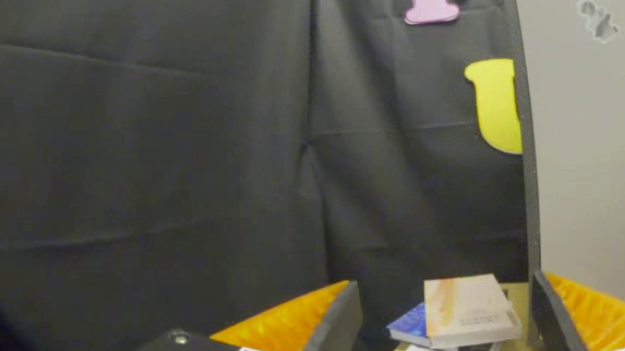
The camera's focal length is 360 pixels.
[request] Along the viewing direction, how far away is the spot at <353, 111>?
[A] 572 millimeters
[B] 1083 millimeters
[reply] [B] 1083 millimeters
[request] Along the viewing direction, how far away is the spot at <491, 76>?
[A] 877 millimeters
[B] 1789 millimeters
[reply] [A] 877 millimeters
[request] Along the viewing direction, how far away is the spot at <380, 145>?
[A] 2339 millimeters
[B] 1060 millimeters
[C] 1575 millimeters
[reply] [B] 1060 millimeters
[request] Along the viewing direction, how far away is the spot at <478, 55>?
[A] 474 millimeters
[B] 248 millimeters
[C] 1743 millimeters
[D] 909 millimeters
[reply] [D] 909 millimeters
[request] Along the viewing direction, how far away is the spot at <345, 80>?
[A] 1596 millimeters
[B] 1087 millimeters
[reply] [B] 1087 millimeters
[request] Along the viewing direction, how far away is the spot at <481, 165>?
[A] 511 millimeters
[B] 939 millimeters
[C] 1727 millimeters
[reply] [B] 939 millimeters
